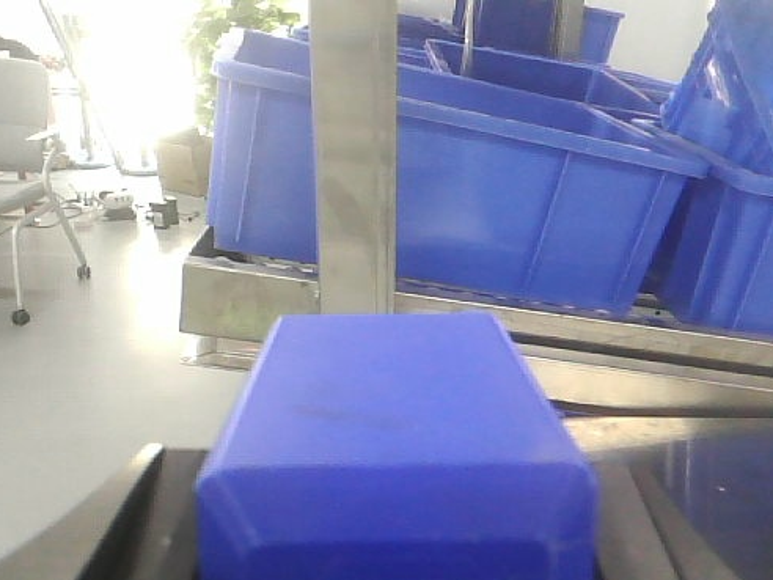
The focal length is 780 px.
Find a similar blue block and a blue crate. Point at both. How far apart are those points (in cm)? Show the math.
Similar blue block: pixel (398, 491), depth ~ 8.0 cm
Blue crate: pixel (534, 197), depth ~ 73.5 cm
Offset across the image ~ 21.4 cm
Depth offset = 73.5 - 8.0 = 65.5 cm
Total distance = sqrt(offset across the image**2 + depth offset**2) = sqrt(21.4**2 + 65.5**2) = 68.9 cm
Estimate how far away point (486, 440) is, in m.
0.085
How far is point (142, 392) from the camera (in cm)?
211.0
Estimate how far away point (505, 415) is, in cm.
9.2
